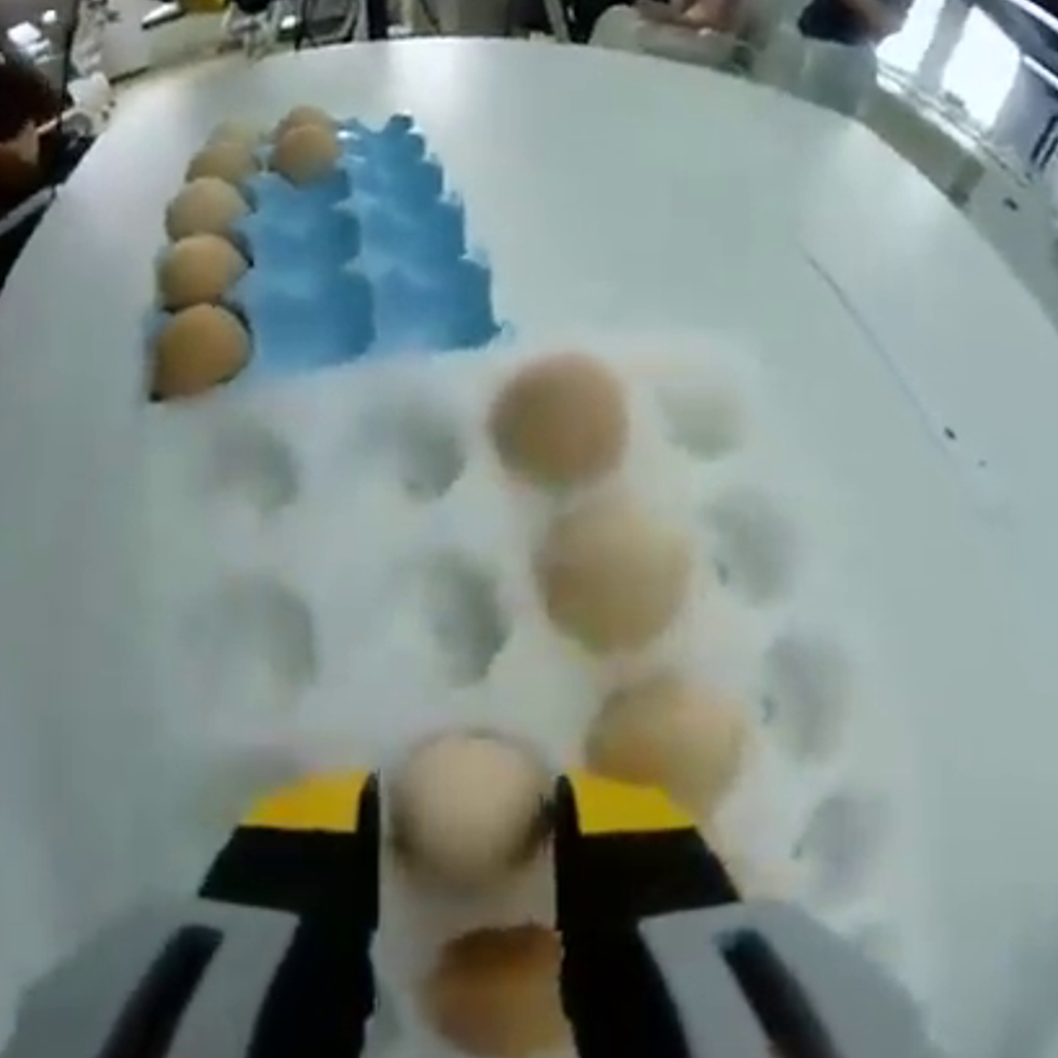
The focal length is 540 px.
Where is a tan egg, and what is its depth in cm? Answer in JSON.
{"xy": [611, 570], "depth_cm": 13.8}
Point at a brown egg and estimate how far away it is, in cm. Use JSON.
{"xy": [205, 345], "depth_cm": 16.5}
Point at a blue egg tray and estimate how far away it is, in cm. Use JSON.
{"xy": [366, 272], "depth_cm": 19.3}
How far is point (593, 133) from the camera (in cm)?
34.3
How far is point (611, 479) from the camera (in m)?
0.158
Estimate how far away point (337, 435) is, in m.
0.164
